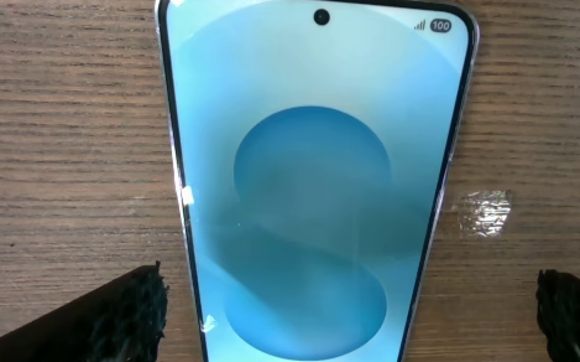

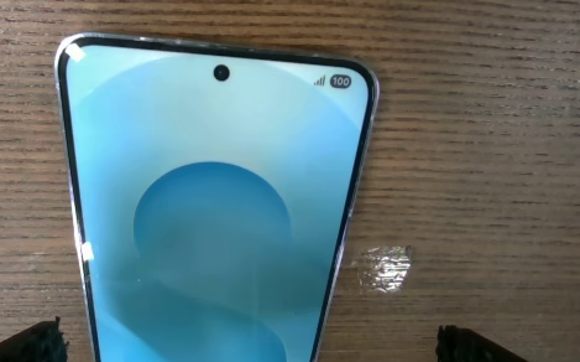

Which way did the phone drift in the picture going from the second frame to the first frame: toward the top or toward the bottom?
Toward the top
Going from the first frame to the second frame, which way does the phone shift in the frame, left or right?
Left
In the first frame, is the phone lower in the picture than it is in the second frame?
No
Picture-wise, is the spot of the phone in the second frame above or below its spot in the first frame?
Below
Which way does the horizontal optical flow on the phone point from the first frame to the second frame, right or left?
Left
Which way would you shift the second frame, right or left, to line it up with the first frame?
Right
